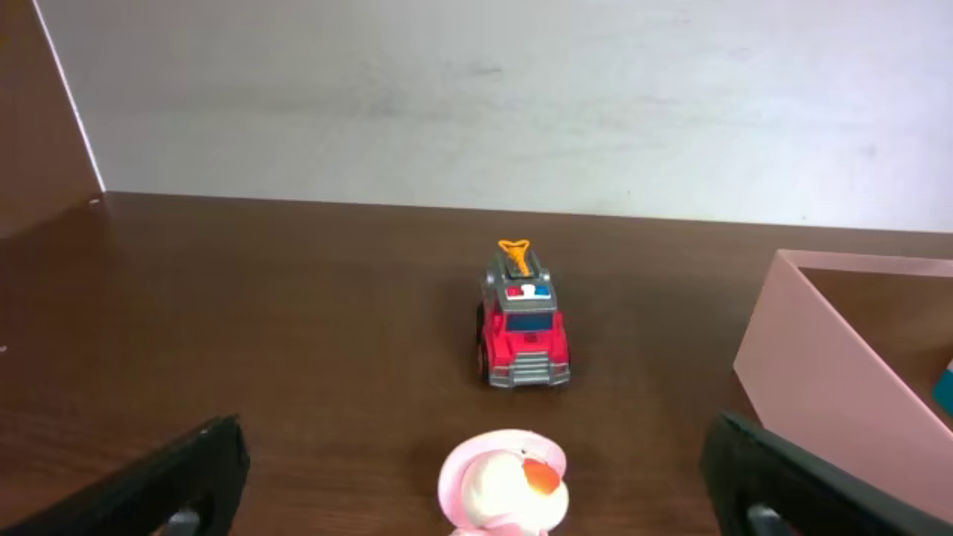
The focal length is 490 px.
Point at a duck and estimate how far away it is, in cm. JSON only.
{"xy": [507, 484], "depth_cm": 22.7}
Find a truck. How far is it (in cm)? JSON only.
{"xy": [520, 322], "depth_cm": 33.1}
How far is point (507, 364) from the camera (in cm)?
33.4
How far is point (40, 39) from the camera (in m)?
0.56
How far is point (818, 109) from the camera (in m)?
0.54
